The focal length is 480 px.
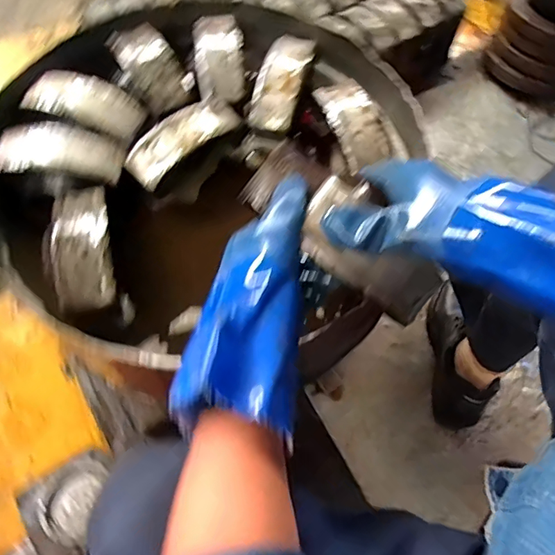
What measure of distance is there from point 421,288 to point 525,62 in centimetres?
98.7

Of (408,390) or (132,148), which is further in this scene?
(408,390)

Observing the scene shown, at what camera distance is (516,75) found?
1.160m

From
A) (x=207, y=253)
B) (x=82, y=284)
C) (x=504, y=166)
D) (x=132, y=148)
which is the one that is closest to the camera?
(x=82, y=284)

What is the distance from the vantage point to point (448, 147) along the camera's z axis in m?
1.124

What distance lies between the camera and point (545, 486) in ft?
1.060

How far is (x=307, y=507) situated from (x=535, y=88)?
3.901 feet

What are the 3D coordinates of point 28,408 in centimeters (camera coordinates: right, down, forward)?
(-46.3, 24.4, 88.9)

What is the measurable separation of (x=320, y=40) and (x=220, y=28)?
6.03 inches

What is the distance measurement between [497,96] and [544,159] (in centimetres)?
19.7

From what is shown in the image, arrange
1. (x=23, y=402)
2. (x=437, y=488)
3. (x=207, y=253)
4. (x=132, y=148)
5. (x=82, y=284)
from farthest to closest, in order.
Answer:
1. (x=23, y=402)
2. (x=437, y=488)
3. (x=207, y=253)
4. (x=132, y=148)
5. (x=82, y=284)

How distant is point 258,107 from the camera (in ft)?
2.214

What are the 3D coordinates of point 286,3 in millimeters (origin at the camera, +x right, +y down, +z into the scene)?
(19, -611, 1067)

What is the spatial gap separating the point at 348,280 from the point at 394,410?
21.64 inches

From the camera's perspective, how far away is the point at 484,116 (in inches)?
46.80

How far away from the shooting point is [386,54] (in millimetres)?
1090

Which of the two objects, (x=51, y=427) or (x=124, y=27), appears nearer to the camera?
(x=124, y=27)

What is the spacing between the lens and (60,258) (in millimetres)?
535

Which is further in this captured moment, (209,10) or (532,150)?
(532,150)

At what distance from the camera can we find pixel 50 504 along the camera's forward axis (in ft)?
2.611

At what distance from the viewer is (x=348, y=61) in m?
0.744

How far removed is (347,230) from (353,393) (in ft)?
1.843

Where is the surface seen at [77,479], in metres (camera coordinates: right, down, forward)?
(-0.343, 0.345, 0.818)
